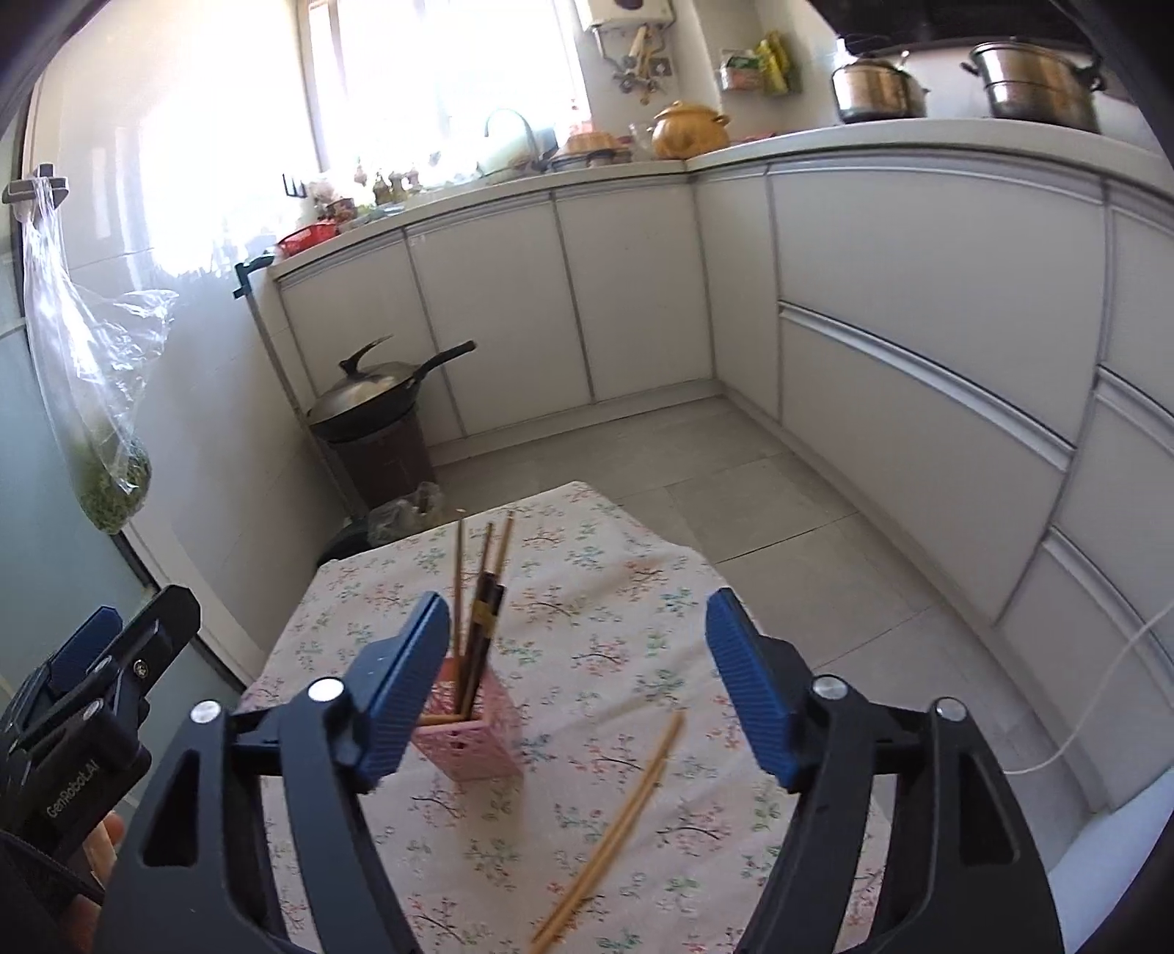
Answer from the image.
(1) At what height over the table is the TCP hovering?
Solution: 10.9 in
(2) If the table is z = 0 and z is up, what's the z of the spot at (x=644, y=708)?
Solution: 0.0 in
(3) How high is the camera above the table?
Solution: 14.9 in
